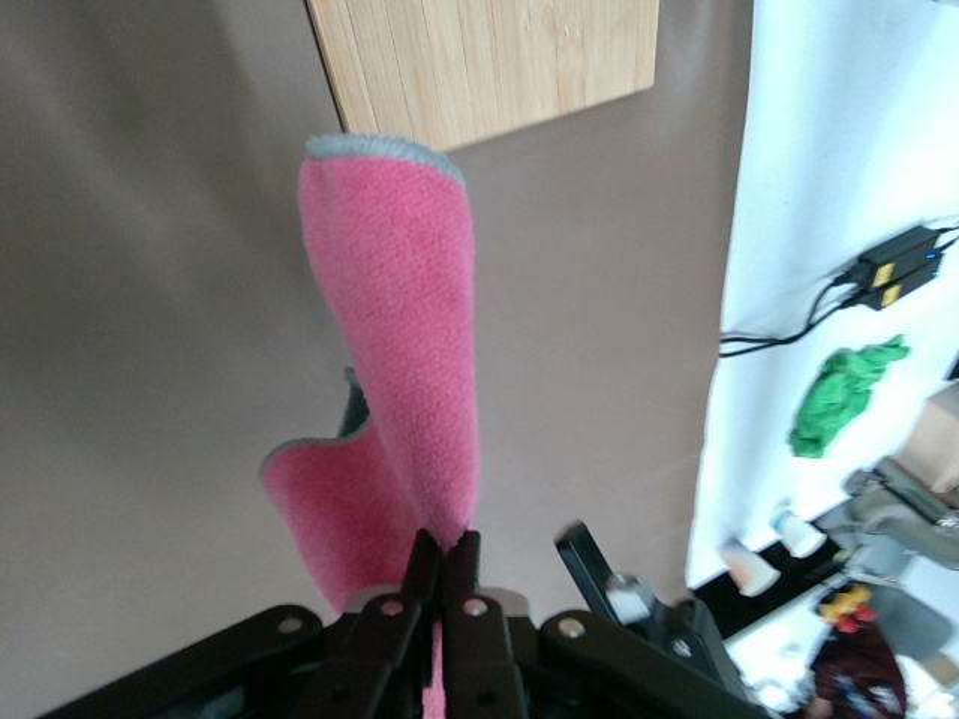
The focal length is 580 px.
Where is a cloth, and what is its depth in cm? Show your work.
Position in the image: (841, 393)
Edge pixels: (792, 453), (875, 346)
Size in the image = sqrt((875 - 792)^2 + (453 - 346)^2) = 135 px
Actual size: about 22.3 cm
Depth = focal length * actual size / size in the image = 580 * 22.3 / 135 = 95.8 cm
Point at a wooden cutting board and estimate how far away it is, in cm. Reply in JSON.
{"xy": [444, 74], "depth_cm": 37.7}
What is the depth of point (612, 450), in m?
0.763
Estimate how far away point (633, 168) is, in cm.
50.6
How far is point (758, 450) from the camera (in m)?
0.960
